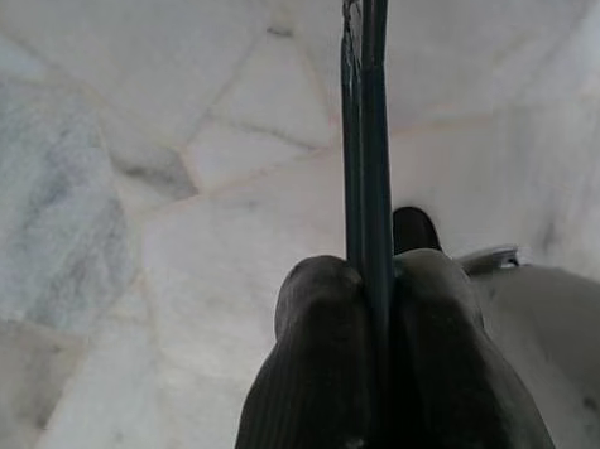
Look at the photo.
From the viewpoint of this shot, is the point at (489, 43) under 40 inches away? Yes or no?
Yes.

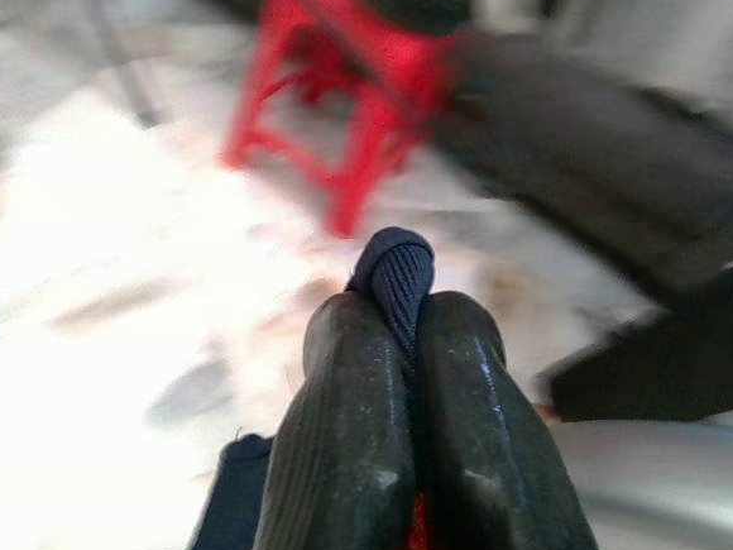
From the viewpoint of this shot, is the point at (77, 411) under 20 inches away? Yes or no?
No.

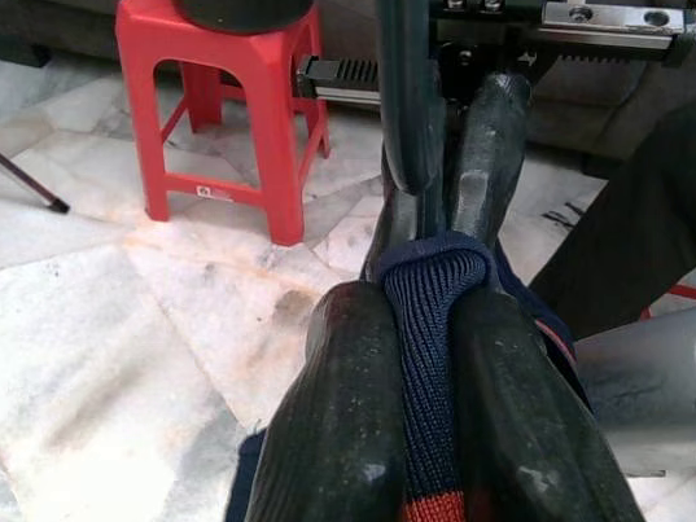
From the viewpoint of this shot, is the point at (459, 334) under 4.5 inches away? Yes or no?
Yes.

